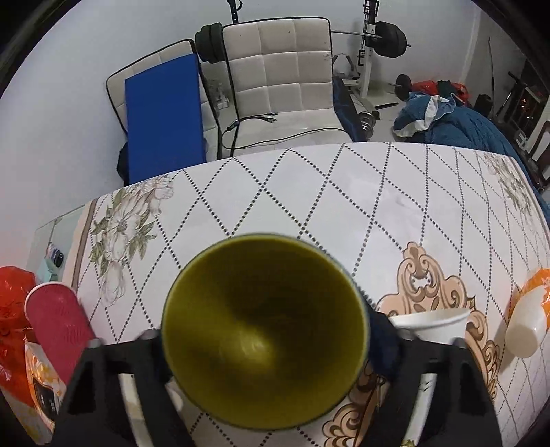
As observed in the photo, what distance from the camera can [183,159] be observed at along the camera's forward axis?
60.2 cm

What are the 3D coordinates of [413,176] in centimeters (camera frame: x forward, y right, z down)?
(20.7, 16.3, -6.8)

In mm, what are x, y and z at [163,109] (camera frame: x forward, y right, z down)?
(545, -382, -420)

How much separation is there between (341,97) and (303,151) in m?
1.385

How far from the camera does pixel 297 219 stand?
0.640 ft

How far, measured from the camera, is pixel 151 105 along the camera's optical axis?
0.533 m

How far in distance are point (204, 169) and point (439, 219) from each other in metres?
0.278

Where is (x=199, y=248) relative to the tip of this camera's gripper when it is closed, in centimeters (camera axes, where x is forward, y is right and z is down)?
(6.1, -7.3, -2.1)

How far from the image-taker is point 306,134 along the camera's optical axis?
691mm

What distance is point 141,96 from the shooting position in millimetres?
513

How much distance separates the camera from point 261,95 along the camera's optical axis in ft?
2.287

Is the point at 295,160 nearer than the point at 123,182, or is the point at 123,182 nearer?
the point at 295,160

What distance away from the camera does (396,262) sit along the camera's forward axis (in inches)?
6.60

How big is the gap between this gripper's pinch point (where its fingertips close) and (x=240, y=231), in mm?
82

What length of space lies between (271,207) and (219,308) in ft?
0.423

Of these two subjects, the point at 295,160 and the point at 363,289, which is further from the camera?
the point at 295,160

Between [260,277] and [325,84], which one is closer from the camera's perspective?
[260,277]

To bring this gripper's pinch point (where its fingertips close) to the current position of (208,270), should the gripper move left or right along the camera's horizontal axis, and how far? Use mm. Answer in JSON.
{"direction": "left", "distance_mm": 26}

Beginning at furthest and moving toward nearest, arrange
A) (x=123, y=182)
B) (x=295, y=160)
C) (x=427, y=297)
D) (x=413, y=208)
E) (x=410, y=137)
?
1. (x=410, y=137)
2. (x=123, y=182)
3. (x=295, y=160)
4. (x=413, y=208)
5. (x=427, y=297)

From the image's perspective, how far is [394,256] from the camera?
0.559ft

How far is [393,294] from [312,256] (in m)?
0.129

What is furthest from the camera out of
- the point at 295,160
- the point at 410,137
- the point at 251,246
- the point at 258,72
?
the point at 410,137

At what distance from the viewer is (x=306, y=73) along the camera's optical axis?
0.628 m

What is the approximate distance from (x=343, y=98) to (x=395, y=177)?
1.383 metres

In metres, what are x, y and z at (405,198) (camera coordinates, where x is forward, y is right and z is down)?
(0.195, 0.139, -0.038)

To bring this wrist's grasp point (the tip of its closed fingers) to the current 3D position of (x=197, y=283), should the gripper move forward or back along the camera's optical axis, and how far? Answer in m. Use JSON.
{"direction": "back", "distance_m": 0.053}
